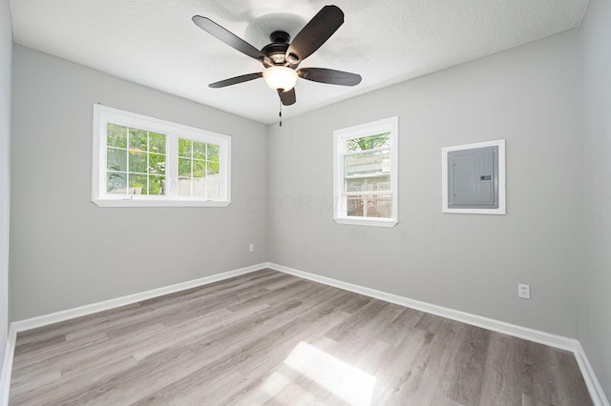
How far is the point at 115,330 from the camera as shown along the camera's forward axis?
2375mm

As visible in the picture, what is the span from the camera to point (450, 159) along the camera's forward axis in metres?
2.63

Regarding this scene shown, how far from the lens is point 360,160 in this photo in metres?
3.49

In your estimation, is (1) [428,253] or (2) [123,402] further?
(1) [428,253]

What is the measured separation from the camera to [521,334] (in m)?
2.24

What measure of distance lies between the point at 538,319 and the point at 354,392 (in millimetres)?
1757

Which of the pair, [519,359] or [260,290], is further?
[260,290]

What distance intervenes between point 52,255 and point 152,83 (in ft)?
6.87

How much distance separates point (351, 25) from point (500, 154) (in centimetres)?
173

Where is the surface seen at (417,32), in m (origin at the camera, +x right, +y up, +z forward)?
(0.92, 1.40, 2.13)

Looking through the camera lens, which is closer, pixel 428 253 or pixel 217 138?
pixel 428 253

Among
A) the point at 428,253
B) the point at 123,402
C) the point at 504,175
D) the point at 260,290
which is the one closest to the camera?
the point at 123,402

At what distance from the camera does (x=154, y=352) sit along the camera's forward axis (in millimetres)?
2041

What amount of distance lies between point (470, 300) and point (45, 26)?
4.41 metres

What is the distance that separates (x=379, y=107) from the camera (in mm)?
3203

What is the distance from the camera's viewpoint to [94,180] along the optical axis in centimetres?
272

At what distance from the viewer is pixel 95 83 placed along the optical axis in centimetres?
273

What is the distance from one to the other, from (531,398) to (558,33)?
2.71 m

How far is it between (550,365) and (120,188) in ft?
14.1

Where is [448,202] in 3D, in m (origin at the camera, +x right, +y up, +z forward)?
(1.46, 0.00, 2.65)

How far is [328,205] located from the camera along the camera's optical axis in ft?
12.2

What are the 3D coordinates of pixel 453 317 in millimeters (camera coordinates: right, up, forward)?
(1493, -1157, 2602)

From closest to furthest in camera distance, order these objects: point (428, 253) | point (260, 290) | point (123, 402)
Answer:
point (123, 402)
point (428, 253)
point (260, 290)
